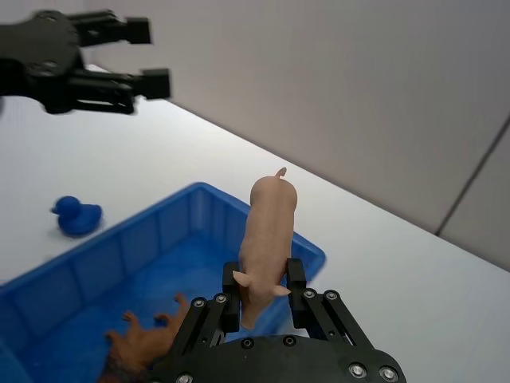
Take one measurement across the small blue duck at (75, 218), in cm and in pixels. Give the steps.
Actual size ≈ 4.5 cm
Edges: (69, 236), (81, 202)
Apparent size = √((81 − 69)² + (236 − 202)²) = 36 px
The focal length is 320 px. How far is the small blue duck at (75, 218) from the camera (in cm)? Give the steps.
Depth = focal length × actual size ÷ apparent size = 320 × 4.5 ÷ 36 = 40.0 cm
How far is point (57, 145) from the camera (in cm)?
53.8
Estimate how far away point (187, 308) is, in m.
0.29
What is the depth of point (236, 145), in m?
0.61
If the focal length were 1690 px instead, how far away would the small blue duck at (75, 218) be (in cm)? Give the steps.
Depth = focal length × actual size ÷ apparent size = 1690 × 4.5 ÷ 36 = 211.2 cm
